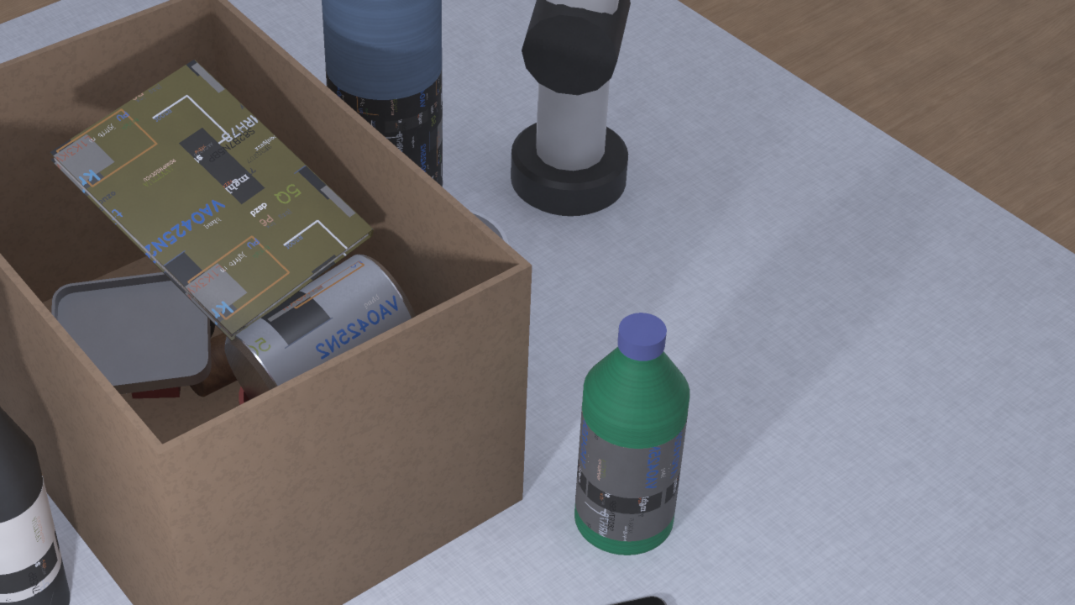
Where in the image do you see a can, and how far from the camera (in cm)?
(317,324), 115.3 cm

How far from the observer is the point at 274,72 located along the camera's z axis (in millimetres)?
1278

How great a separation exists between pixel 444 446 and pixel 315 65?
0.574 m

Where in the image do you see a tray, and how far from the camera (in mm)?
(137, 331), 1301 mm

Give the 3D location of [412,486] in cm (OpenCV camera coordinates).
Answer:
(-8.0, 11.8, 115.9)

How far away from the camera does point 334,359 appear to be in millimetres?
1041

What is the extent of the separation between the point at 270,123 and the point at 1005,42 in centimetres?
177.8

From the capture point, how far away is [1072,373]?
53.72 inches

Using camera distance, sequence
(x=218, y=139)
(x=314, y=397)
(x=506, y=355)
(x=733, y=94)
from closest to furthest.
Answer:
(x=314, y=397) → (x=506, y=355) → (x=218, y=139) → (x=733, y=94)

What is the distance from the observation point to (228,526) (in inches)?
41.69

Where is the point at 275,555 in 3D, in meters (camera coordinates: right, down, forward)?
(-0.161, 0.155, 1.106)

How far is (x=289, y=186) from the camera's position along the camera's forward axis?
47.58 inches

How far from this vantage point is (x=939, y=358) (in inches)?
54.01

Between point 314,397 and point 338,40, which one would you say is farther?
point 338,40

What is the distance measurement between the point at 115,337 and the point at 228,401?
93 millimetres

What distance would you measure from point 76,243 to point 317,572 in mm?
376

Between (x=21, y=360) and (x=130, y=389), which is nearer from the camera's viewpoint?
(x=21, y=360)

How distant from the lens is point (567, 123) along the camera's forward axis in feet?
4.710

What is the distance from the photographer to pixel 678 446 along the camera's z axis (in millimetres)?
1170
